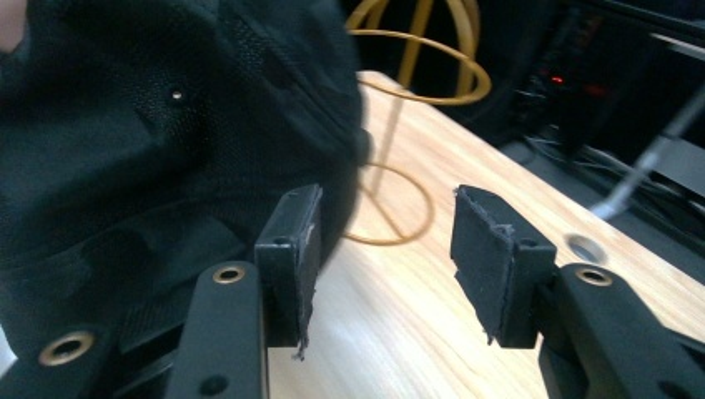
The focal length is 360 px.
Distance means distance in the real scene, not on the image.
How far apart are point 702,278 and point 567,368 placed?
1876 millimetres

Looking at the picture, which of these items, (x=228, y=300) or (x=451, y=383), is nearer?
(x=228, y=300)

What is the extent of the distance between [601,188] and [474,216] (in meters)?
2.05

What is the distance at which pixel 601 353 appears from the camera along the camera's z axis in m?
0.05

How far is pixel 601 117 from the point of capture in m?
1.50

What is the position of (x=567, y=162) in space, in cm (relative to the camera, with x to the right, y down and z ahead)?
(102.0, -17.5, 169.8)

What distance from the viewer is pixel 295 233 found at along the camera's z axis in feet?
0.25

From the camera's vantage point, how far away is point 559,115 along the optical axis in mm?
2021

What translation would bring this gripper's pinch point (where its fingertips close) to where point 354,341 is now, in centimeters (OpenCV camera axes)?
(-0.6, 11.9, 20.5)

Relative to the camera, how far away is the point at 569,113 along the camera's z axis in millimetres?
1873

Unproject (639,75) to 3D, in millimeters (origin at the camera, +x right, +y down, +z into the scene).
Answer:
(1102, -473, 1374)

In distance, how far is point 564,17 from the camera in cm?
171.4

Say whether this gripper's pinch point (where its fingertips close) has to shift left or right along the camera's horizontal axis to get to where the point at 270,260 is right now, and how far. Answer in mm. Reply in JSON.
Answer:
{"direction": "left", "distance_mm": 25}

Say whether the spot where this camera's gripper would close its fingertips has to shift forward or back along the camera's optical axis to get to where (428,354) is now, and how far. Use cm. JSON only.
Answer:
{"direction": "forward", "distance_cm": 20.7}

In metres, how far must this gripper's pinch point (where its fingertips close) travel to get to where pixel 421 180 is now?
0.42

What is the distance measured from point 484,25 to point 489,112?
14.73 inches

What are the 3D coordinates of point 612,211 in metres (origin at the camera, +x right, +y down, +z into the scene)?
(1.152, 0.057, 1.584)

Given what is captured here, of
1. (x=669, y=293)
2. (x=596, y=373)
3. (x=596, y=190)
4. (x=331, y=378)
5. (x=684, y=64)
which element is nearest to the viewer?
(x=596, y=373)

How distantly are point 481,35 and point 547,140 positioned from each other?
0.81m

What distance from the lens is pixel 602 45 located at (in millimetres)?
1701

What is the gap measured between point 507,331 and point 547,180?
189.4cm

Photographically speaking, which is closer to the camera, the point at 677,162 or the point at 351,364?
the point at 351,364

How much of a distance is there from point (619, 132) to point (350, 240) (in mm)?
2060

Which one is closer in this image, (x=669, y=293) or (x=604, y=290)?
(x=604, y=290)

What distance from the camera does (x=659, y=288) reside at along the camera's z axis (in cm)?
43.0

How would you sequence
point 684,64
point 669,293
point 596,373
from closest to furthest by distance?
point 596,373, point 669,293, point 684,64

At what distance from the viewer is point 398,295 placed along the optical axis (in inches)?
14.27
